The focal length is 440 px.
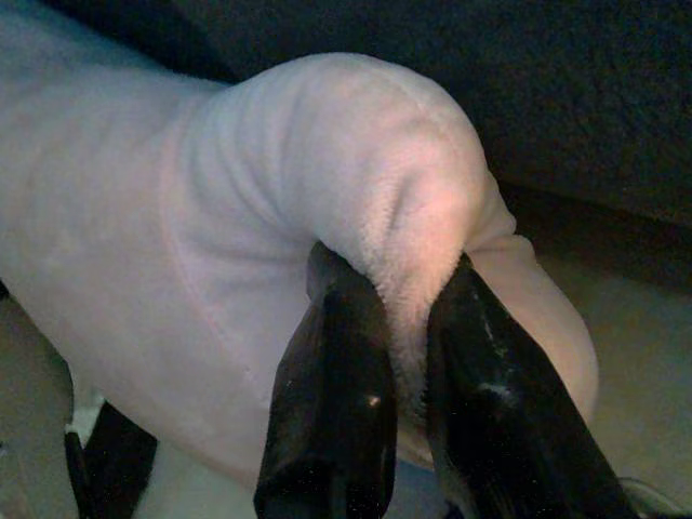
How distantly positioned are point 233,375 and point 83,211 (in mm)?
77

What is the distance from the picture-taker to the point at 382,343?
0.065 m

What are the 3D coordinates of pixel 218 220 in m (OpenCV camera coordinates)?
(-0.035, -0.008, 0.120)

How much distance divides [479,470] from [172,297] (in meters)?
0.102

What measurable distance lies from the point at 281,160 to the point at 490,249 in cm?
5.4

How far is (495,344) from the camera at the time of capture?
2.46 inches

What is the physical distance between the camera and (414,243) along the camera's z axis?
7.3 centimetres

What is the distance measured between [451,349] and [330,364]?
0.018 metres

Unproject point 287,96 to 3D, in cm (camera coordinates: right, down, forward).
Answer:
(-1.3, -3.4, 9.8)

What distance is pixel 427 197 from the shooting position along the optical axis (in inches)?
2.93

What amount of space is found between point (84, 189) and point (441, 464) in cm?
14.1

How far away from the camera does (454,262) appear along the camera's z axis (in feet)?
0.239

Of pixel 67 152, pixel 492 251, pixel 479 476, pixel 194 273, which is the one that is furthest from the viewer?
pixel 67 152

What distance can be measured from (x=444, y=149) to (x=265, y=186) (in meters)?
0.045

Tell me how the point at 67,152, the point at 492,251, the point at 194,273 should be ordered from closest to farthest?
the point at 492,251
the point at 194,273
the point at 67,152

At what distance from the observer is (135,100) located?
0.146 m

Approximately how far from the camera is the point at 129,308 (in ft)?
0.478

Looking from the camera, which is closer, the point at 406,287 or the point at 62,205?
the point at 406,287

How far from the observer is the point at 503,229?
0.388 feet

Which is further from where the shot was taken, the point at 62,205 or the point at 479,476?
the point at 62,205

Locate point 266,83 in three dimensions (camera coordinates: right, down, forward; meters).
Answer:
(-0.019, -0.040, 0.106)

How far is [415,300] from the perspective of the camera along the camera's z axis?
0.234 ft

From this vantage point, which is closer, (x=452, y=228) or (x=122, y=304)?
(x=452, y=228)
